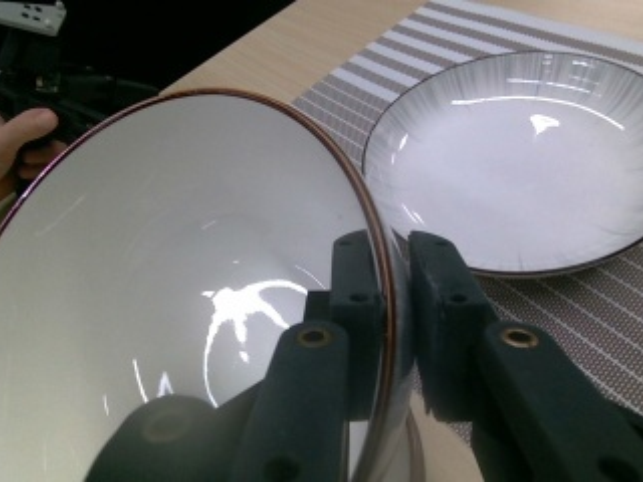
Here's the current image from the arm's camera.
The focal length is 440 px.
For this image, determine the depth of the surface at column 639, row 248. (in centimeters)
22.0 cm

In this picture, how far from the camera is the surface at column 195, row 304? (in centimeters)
17.3 cm

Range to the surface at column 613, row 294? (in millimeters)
210 mm

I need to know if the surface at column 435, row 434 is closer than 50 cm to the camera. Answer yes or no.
yes

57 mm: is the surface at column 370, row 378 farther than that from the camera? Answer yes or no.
yes

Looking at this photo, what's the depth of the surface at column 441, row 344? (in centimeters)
7.4 cm

